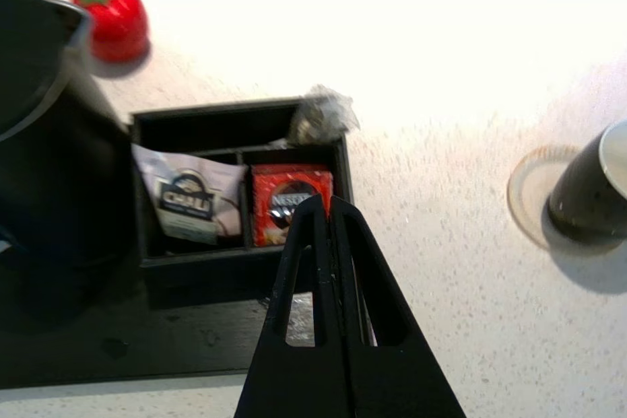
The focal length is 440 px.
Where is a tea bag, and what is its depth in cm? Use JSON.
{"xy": [322, 113], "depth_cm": 33.5}
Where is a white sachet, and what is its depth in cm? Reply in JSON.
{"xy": [190, 201], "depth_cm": 33.5}
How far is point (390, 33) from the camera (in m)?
0.48
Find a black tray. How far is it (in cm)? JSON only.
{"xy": [59, 350], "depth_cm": 36.2}
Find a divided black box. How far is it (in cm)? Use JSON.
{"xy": [241, 181], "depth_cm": 33.4}
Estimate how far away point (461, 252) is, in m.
0.40
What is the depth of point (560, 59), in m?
0.47
